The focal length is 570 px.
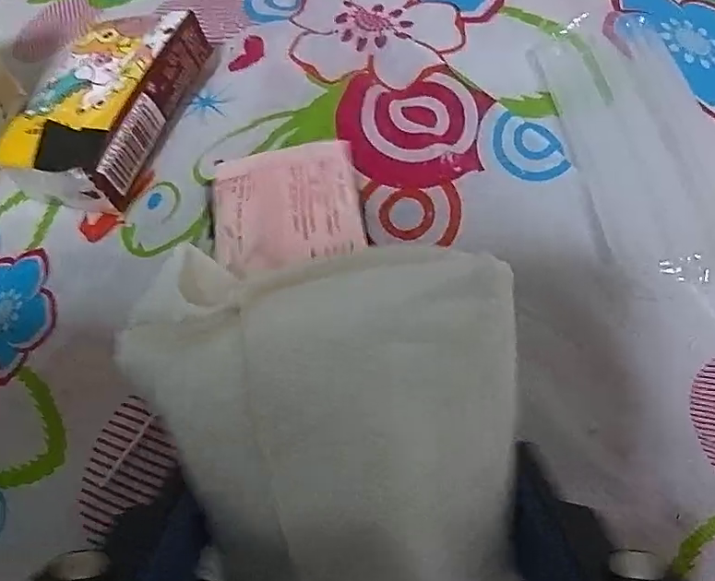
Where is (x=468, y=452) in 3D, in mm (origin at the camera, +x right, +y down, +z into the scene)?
(20, 29, 98)

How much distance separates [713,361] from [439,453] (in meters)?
0.089

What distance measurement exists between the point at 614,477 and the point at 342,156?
0.113m

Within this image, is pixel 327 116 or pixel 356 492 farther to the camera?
pixel 327 116

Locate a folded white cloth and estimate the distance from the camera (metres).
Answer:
(352, 417), 0.096 metres

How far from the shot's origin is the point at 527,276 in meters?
0.148

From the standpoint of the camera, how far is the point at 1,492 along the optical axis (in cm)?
13.3

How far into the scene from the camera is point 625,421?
0.417ft

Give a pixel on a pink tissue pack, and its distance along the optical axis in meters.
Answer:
(290, 205), 0.154 meters

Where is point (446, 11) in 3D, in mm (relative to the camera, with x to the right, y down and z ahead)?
(35, -111, 204)

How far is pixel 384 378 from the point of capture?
0.097 meters

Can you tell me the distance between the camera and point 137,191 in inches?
6.94

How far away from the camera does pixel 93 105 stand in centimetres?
16.4

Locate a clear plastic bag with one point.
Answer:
[639, 139]

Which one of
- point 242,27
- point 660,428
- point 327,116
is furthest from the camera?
point 242,27

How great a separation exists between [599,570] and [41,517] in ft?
0.446

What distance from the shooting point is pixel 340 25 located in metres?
0.205

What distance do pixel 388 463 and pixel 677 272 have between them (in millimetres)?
105

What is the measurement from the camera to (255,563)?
10.0 centimetres

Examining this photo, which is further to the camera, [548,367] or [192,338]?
[548,367]

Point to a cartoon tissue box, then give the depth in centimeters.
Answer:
[105,104], 16.4 centimeters
